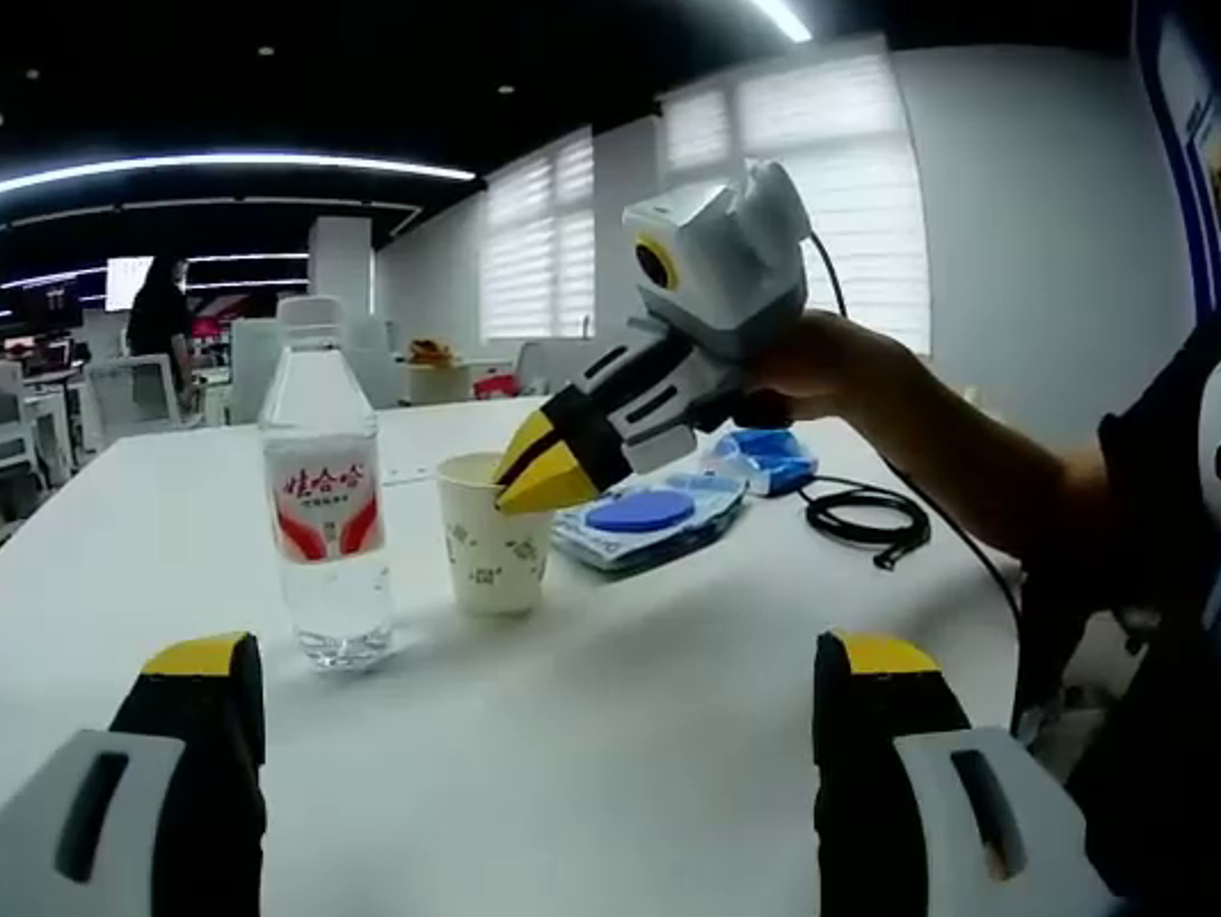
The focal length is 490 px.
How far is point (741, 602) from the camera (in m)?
0.264
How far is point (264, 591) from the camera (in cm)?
26.3
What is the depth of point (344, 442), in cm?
18.5
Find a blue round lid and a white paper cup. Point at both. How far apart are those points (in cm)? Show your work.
Blue round lid: at (645, 511), depth ≈ 38.8 cm
White paper cup: at (495, 549), depth ≈ 24.2 cm
Gap in the image plane ≈ 10.6 cm
Depth gap = 38.8 − 24.2 = 14.6 cm
Total distance = √(gap in the image plane² + depth gap²) = √(10.6² + 14.6²) = 18.0 cm
